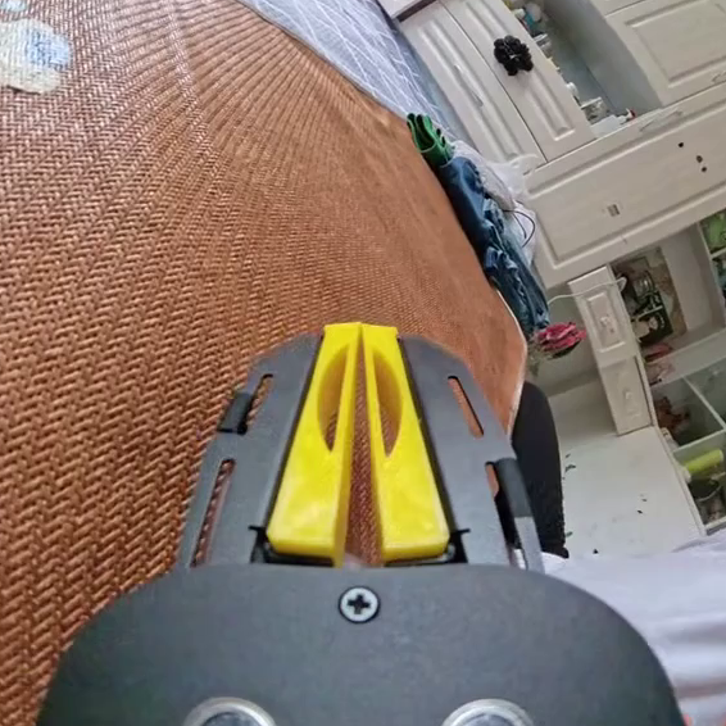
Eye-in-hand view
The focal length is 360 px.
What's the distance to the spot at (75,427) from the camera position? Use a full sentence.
By my estimate, the spot at (75,427) is 0.112 m from the camera.
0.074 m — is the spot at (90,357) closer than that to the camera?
no
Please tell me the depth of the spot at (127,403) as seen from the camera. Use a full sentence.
The distance from the camera to the spot at (127,403) comes out to 0.134 m.
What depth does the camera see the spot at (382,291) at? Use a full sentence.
Looking through the camera, the spot at (382,291) is about 0.380 m away.
